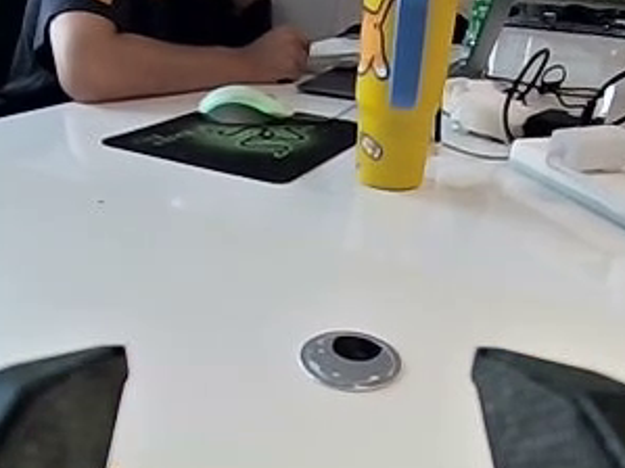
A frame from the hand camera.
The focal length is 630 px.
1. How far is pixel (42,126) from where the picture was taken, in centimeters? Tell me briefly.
The distance between the lens and pixel (42,126) is 78.8 centimeters.
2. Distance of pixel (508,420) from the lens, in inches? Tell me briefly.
Measured from the camera, pixel (508,420) is 3.5 inches away.
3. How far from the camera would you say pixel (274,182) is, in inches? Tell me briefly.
Pixel (274,182) has a depth from the camera of 25.5 inches.
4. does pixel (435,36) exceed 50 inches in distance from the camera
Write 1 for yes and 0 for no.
0
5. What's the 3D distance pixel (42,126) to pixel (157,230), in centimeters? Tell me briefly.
The Euclidean distance from pixel (42,126) to pixel (157,230) measures 36.3 centimeters.
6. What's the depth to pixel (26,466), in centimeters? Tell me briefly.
Pixel (26,466) is at a depth of 6.8 centimeters.
